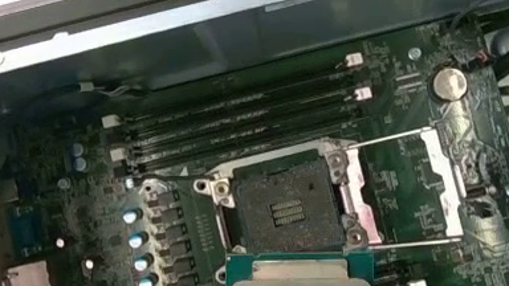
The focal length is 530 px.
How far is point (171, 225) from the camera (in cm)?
31.5
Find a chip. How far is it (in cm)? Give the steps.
Position in the image: (286, 208)
Edge pixels: (241, 224), (336, 201)
Apparent size = √((336 - 241)² + (224 - 201)²) = 98 px
Physical size ≈ 5.8 cm
Distance from the camera = focal length · physical size / apparent size = 530 · 5.8 / 98 = 31.4 cm
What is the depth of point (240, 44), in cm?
26.6
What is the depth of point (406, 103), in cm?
32.0
